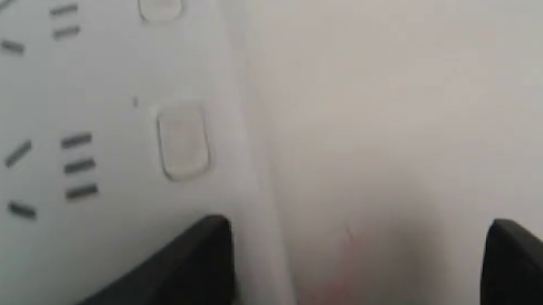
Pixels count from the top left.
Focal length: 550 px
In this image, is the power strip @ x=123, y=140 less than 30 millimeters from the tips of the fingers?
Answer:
no
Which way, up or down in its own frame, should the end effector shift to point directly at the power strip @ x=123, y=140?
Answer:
up
